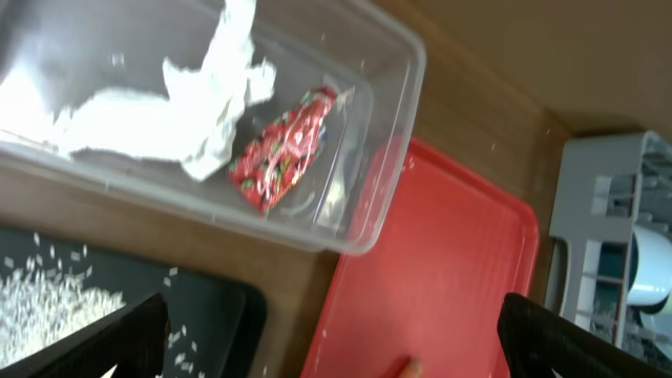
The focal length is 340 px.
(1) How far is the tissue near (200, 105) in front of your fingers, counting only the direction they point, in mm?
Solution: Approximately 181 millimeters.
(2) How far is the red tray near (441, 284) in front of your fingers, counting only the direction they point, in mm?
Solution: Approximately 252 millimeters.
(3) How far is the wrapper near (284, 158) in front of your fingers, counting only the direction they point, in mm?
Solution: Approximately 226 millimeters.
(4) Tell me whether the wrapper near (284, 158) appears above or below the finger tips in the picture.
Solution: The wrapper near (284, 158) appears above the finger tips in the picture.
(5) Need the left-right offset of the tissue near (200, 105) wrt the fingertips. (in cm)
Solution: Roughly 10.0 centimeters left for the tissue near (200, 105).
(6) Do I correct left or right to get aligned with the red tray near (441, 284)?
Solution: Right, I think.
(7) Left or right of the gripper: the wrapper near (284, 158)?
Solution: Easy: left.
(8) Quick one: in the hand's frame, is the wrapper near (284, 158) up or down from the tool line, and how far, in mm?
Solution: The TCP, moving up or down in the end effector's frame to center on the wrapper near (284, 158), needs to go 40 millimeters down.
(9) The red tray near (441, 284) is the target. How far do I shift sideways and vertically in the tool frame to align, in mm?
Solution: It's 128 millimeters right and 214 millimeters down in the gripper's frame.
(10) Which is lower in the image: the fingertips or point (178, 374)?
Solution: In the image, point (178, 374) appears lower than the fingertips.
